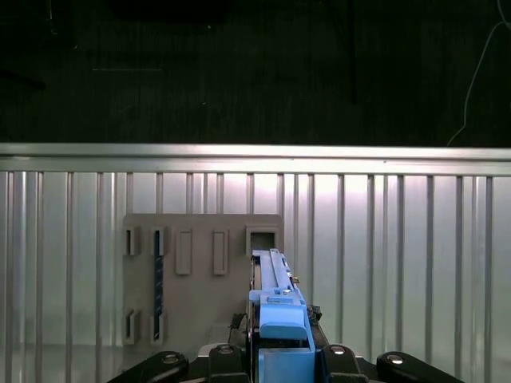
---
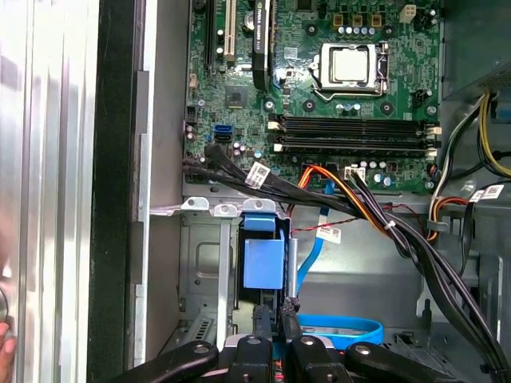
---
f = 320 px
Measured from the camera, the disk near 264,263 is 16.8 centimetres away.
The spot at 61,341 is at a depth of 33.3 centimetres.
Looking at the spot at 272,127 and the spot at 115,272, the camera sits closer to the spot at 115,272.
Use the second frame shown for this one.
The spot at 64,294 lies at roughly 33.3 centimetres from the camera.
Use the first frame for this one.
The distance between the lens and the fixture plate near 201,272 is 40.3 centimetres.
